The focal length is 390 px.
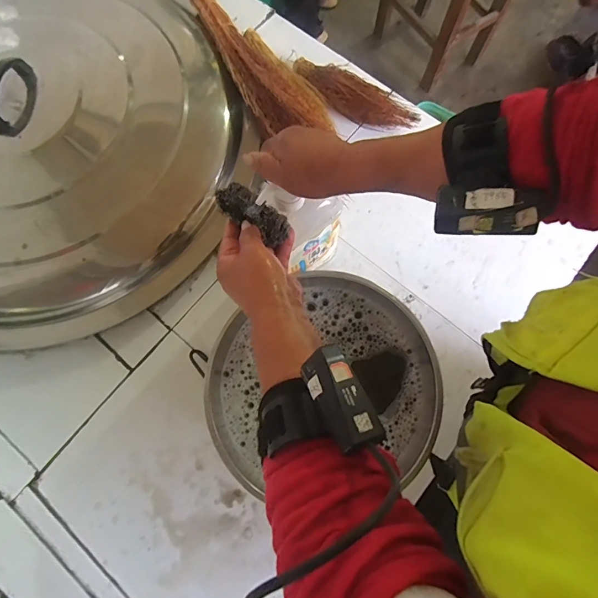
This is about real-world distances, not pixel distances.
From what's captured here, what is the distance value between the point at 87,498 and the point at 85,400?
0.139 metres

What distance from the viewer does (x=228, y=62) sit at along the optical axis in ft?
2.149

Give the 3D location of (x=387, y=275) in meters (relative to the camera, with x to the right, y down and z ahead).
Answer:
(0.147, -0.041, 0.652)

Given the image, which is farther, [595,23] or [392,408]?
[595,23]

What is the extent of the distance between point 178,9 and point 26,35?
267mm

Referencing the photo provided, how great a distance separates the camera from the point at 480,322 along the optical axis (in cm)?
63.2

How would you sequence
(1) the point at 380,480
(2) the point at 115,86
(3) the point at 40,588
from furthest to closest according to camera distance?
(2) the point at 115,86 > (3) the point at 40,588 > (1) the point at 380,480

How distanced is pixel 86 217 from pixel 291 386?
1.580 ft

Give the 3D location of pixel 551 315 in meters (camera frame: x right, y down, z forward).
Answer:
(0.162, 0.009, 0.252)

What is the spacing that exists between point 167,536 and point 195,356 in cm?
25.1

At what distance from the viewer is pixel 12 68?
0.598m

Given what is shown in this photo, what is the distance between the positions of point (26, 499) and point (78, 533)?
0.317 ft

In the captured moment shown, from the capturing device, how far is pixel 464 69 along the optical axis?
1.378m

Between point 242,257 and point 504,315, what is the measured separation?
1.525 ft

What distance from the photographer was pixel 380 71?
1.572 m

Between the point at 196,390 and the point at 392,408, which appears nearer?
the point at 392,408

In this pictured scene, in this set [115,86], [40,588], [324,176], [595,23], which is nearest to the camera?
[324,176]

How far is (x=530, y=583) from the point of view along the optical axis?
159 mm

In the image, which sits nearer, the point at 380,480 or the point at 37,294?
the point at 380,480

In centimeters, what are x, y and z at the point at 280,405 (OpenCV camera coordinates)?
(-1.4, 7.8, 30.0)

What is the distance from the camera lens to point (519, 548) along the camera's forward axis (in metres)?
0.176

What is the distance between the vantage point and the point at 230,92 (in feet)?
2.165

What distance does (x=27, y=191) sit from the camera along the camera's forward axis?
1.925ft
